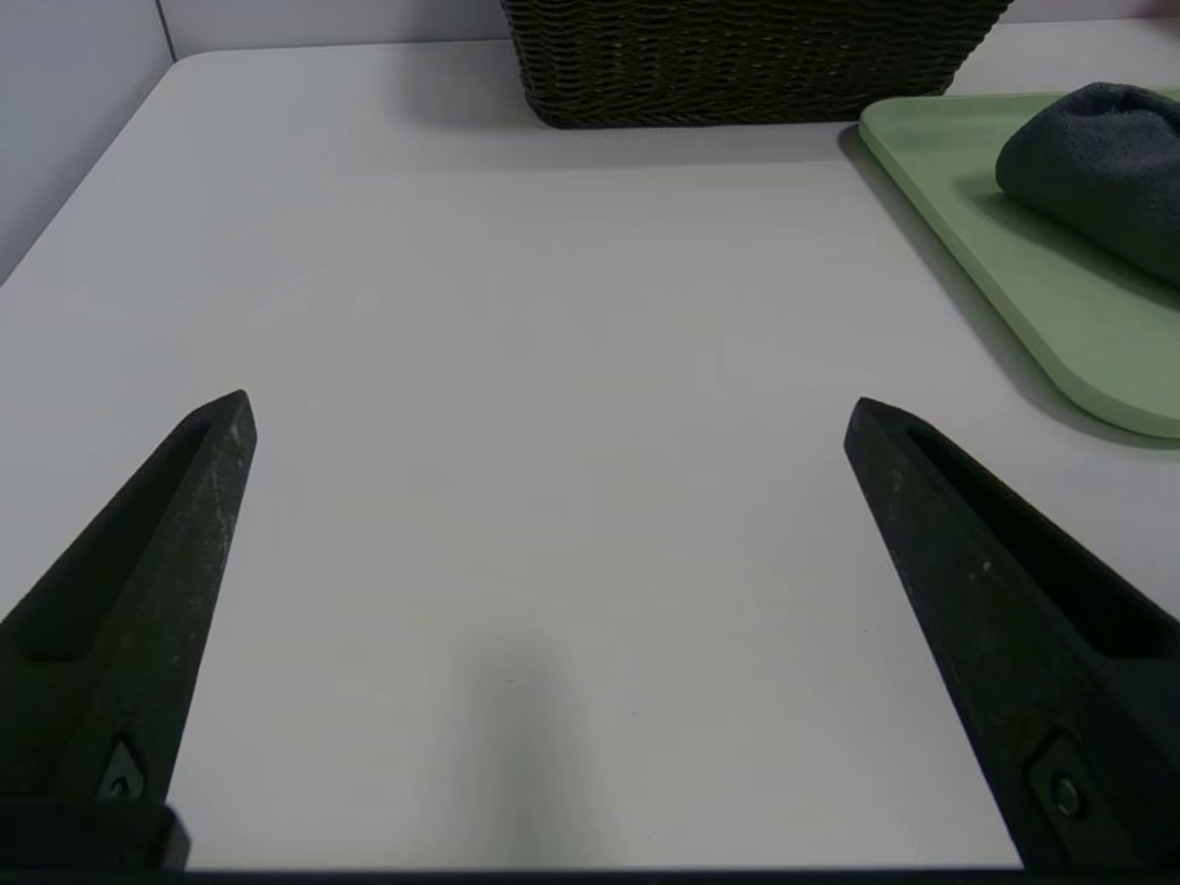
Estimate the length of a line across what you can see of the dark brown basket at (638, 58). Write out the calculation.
Real size ≈ 24.2 cm
Edge pixels: (519, 60), (963, 60)
Size in pixels = 963 - 519 = 444 px
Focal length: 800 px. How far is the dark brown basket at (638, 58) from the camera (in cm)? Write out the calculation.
Distance = focal length · real size / size in pixels = 800 · 24.2 / 444 = 43.6 cm
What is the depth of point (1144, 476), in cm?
25.5
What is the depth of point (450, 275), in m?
0.36
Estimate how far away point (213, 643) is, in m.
0.23
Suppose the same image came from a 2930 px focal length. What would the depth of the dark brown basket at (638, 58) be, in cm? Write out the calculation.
Distance = focal length · real size / size in pixels = 2930 · 24.2 / 444 = 159.7 cm
